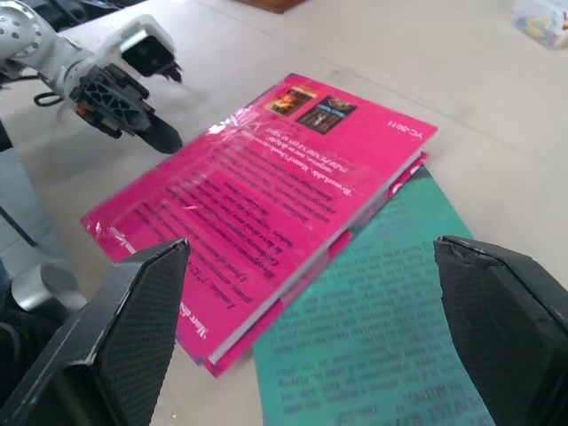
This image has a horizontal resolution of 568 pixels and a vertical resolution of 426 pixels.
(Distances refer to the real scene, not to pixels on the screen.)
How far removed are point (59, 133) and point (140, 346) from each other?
0.452m

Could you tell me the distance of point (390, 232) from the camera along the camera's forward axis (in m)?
0.251

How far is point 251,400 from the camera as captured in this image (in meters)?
0.214

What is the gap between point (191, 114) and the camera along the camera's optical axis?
41.0cm

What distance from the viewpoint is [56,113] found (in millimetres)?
455

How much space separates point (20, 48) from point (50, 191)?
14.1 cm

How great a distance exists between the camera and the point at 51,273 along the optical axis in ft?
1.499

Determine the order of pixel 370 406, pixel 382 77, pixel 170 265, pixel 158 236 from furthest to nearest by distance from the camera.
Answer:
pixel 382 77, pixel 158 236, pixel 370 406, pixel 170 265

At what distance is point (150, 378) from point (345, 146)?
0.776ft

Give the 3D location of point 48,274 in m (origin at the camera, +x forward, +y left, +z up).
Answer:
(0.454, 0.306, -0.080)

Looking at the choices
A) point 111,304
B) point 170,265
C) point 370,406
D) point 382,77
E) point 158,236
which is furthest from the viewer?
point 382,77

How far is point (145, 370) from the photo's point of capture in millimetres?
69

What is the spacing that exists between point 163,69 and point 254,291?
0.279 meters

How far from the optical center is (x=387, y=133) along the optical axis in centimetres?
28.0

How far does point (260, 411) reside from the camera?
209 millimetres

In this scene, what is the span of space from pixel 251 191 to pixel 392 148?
0.371ft

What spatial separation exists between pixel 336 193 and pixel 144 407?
0.200 meters

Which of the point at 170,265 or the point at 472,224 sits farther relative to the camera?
the point at 472,224

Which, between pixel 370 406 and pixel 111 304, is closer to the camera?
pixel 111 304

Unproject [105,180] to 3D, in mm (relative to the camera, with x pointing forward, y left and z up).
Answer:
(366, 185, 35)

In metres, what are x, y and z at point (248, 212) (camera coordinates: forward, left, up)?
(0.245, 0.022, 0.001)

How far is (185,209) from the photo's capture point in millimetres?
255

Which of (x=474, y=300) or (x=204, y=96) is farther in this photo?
(x=204, y=96)
